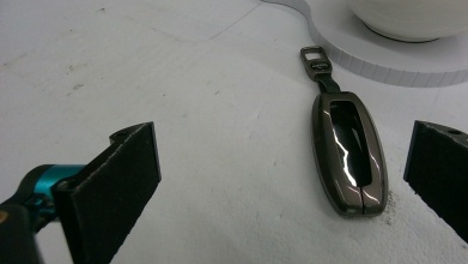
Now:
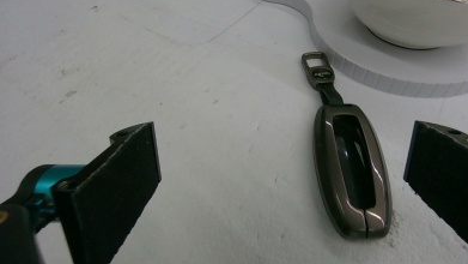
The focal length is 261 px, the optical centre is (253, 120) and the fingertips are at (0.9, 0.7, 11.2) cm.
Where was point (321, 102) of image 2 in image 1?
[319, 91]
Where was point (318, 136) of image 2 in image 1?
[316, 122]
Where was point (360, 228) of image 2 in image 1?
[357, 204]
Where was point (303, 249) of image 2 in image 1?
[301, 227]
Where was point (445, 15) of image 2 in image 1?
[437, 4]
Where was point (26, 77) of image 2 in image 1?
[36, 72]
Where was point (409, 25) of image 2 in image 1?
[403, 16]
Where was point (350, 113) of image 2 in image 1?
[347, 100]
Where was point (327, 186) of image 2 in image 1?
[324, 167]
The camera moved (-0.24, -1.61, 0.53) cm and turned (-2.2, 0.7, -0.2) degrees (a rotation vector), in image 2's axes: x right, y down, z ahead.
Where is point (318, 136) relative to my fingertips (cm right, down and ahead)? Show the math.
Match in image 1: (316, 122)
Lens distortion: small
With the camera's turn undone = (316, 122) rotated by (2.2, -0.7, 0.2) degrees = (313, 112)
Shift in y = 112 - 136 = -24 px
Pixels from centre = 112 - 120 = -8 px
Depth = (focal length · move down - pixels from centre · move ahead) / shift = (261 · (-1.61) - (-8) · 0.53) / (-24) = (-420.21 - (-4.24)) / (-24) = -415.97 / (-24) = 17.3 cm
Right of the camera = (x - centre x) · depth / focal length = (318 - 253) · 17.3 / 261 = 4.3 cm
Down from the camera = (y - centre y) · depth / focal length = (136 - 120) · 17.3 / 261 = 1.1 cm
Offset = (right, down, depth) - fingertips = (4.3, 1.1, 17.3) - (0.9, 0.7, 11.2) = (3.4, 0.4, 6.1) cm
Between the fingers? no
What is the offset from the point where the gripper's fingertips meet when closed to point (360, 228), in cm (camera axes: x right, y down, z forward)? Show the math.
Match in image 1: (357, 204)
Lens distortion: small
With the camera's turn undone = (357, 204) rotated by (2.2, -0.7, 0.2) degrees = (352, 193)
Shift in y = 193 - 228 = -35 px
Pixels from centre = 193 - 120 = 73 px
Depth = (focal length · move down - pixels from centre · move ahead) / shift = (261 · (-1.61) - 73 · 0.53) / (-35) = (-420.21 - 38.69) / (-35) = -458.9 / (-35) = 13.1 cm
Right of the camera = (x - centre x) · depth / focal length = (360 - 253) · 13.1 / 261 = 5.4 cm
Down from the camera = (y - centre y) · depth / focal length = (228 - 120) · 13.1 / 261 = 5.4 cm
Offset = (right, down, depth) - fingertips = (5.4, 5.4, 13.1) - (0.9, 0.7, 11.2) = (4.5, 4.7, 1.9) cm
Between the fingers? no
